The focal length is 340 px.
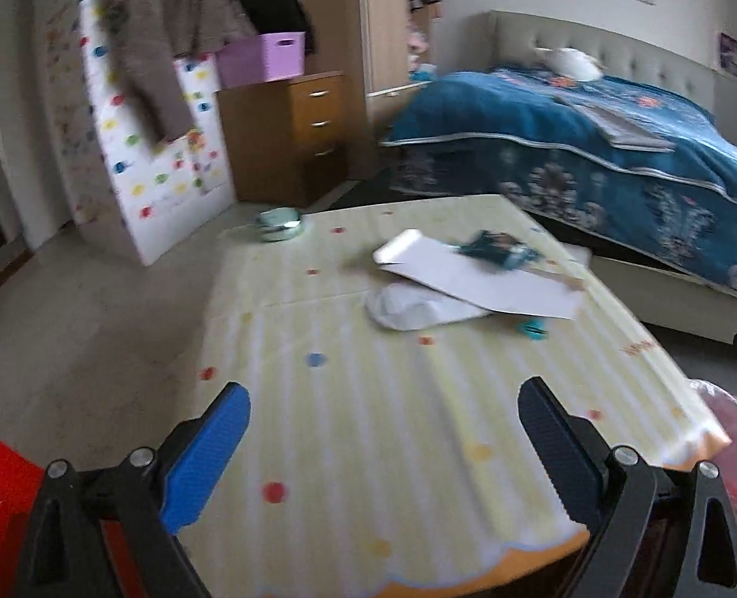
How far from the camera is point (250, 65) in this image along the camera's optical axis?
3.748ft

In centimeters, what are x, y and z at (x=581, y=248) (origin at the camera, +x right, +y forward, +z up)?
(44.6, 61.5, 10.5)

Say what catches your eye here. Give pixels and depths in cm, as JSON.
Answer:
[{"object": "round pale green tin", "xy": [278, 224], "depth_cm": 42.8}, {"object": "dark teal wrapper", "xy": [498, 249], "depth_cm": 34.9}, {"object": "bed", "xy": [635, 152], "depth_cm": 42.6}]

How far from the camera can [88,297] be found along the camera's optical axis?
111.7cm

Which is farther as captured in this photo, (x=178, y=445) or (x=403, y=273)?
(x=403, y=273)

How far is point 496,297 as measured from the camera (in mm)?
305

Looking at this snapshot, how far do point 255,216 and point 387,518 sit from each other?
4.917 ft

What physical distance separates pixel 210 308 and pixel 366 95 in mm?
1444

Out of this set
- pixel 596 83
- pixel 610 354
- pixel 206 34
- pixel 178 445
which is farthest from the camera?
pixel 596 83

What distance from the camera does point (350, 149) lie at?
63.32 inches

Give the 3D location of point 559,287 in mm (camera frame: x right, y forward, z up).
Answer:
(189, 303, 11)

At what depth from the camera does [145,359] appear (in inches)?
33.86

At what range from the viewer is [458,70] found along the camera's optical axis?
2071mm

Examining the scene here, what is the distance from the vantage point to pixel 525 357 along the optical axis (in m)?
0.262

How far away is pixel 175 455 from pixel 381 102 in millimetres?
1802

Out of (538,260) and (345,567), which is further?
(538,260)

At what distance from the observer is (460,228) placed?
436 millimetres

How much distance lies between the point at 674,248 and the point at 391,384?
0.666 meters
